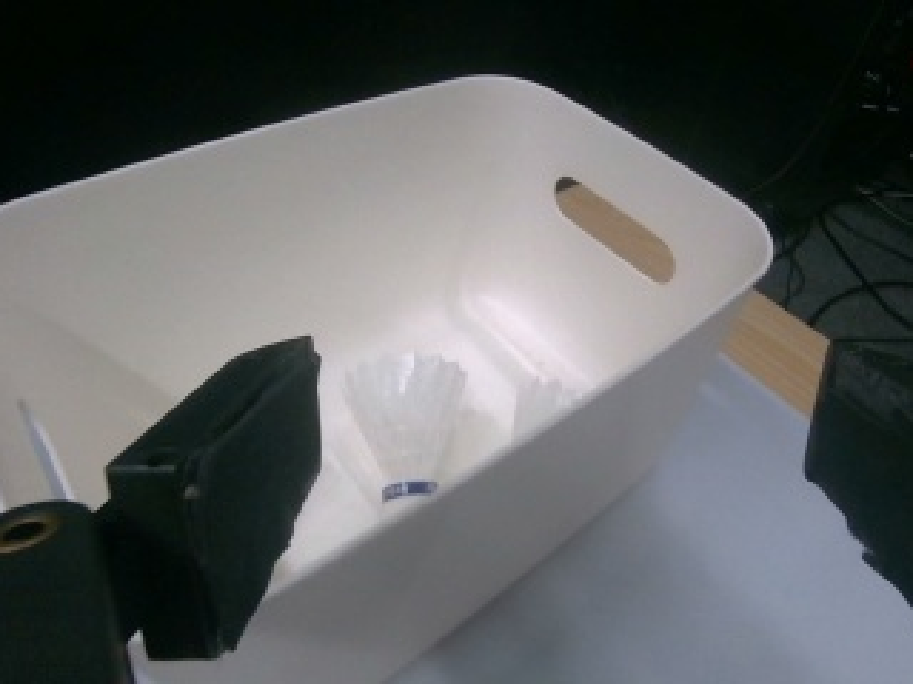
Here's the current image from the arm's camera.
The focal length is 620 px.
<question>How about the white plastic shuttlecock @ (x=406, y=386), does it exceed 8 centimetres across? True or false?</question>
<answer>False.</answer>
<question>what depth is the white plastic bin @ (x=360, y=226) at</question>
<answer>32.4 centimetres.</answer>
